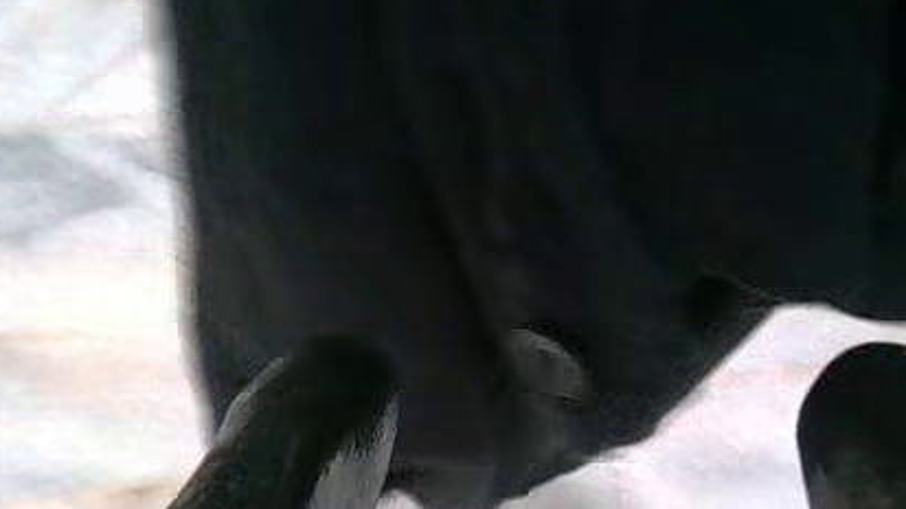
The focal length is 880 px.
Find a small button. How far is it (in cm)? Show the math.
Position in the image: (551, 356)
Opposite edges: (513, 333), (580, 400)
Apparent size = √((580 - 513)² + (400 - 333)²) = 95 px
True size ≈ 1.5 cm
Distance from the camera = focal length × true size / apparent size = 880 × 1.5 / 95 = 13.9 cm
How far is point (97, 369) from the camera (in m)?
0.726
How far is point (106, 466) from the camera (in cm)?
69.9
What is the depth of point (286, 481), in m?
0.068
